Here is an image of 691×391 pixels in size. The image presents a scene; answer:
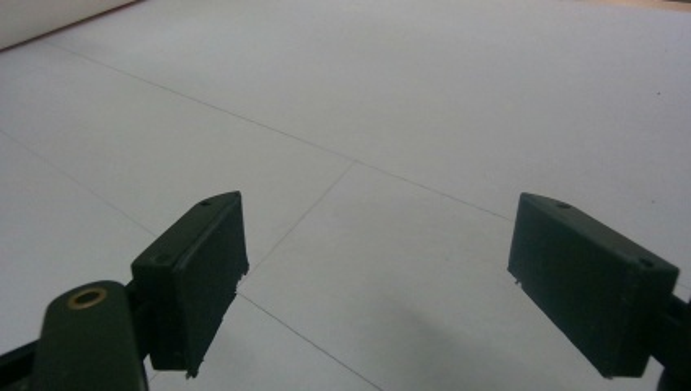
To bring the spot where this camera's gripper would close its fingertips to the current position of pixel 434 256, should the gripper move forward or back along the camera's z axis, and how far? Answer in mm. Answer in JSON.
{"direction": "forward", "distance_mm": 40}

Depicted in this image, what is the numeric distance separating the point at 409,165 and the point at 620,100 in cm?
14.9

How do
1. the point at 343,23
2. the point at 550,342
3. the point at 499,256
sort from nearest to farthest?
the point at 550,342 → the point at 499,256 → the point at 343,23

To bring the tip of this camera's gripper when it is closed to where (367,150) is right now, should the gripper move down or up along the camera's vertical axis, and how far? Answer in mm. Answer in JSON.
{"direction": "up", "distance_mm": 34}

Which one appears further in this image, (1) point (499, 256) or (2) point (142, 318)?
(1) point (499, 256)

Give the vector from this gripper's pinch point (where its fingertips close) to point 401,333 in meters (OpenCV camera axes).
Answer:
(0.012, 0.042, 0.018)

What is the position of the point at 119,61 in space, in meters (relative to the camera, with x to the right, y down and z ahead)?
(-0.191, -0.116, 0.299)

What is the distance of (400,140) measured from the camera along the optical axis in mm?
207

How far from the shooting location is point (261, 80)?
26.4 centimetres

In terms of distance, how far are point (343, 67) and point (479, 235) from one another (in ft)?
0.569

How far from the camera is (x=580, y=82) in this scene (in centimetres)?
24.0

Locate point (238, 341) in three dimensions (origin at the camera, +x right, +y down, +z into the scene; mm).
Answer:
(-39, 54, 131)

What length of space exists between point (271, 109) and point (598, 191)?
19.3 centimetres

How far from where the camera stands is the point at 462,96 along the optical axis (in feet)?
0.774

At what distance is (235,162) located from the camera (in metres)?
0.201

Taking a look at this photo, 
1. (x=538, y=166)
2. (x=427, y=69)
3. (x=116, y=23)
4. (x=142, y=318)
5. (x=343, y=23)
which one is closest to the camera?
(x=142, y=318)

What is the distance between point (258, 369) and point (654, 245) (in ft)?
0.553

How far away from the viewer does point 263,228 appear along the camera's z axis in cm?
16.7

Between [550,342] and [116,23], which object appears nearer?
[550,342]

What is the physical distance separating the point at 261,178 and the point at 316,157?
0.033 m

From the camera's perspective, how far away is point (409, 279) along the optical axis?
146 mm

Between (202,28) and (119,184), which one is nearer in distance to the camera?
(119,184)

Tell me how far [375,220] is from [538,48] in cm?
21.9

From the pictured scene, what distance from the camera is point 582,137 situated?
0.657 ft

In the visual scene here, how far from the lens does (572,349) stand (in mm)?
123

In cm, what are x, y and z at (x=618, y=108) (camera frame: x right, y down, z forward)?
(17.0, -5.5, 21.7)

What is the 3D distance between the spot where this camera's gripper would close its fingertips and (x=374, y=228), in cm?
5.2
